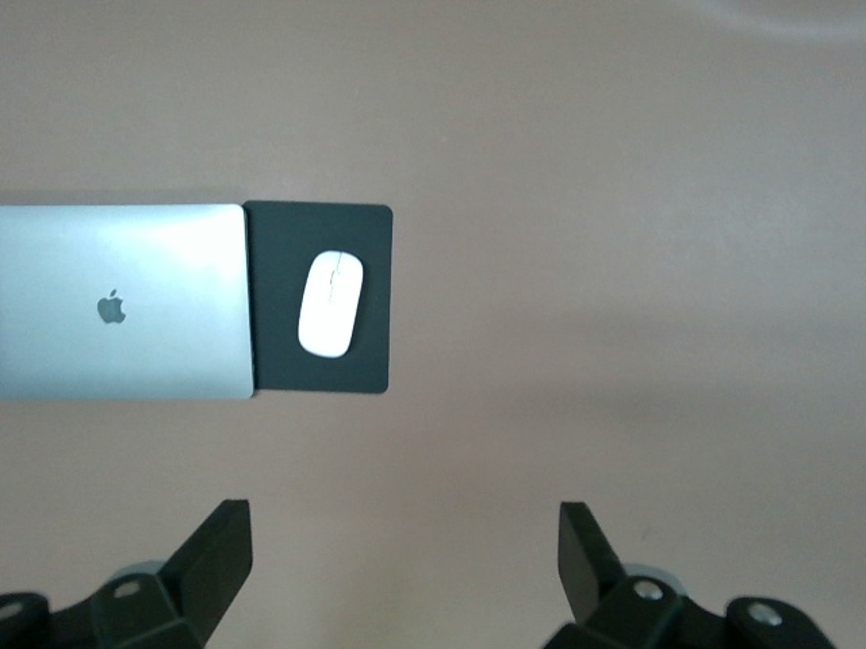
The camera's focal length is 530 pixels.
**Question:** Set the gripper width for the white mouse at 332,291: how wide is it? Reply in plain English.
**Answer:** Measured across, the white mouse at 332,291 comes to 5.9 cm.

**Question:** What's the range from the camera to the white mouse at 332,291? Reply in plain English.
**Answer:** The white mouse at 332,291 sits 55.8 cm from the camera.

